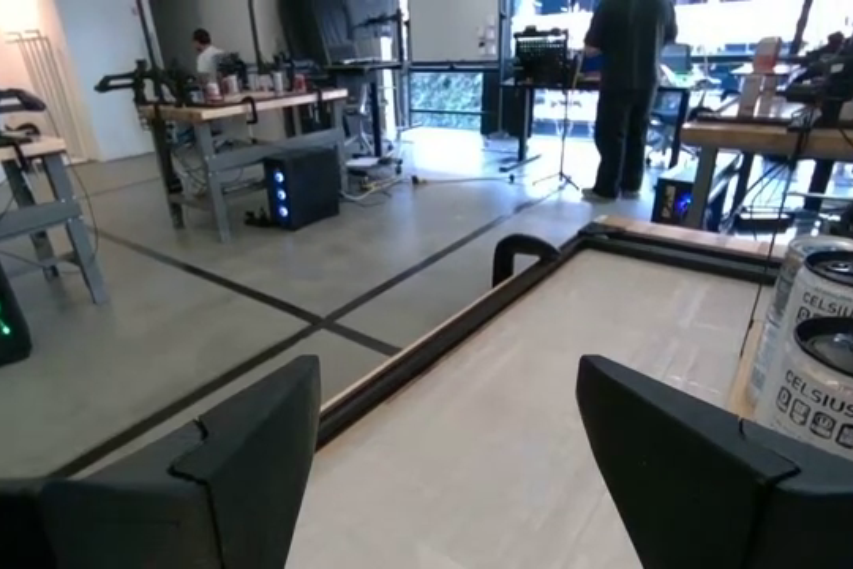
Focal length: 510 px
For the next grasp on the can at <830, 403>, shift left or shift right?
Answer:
right
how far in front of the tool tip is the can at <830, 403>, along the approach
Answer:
about 8.0 centimeters
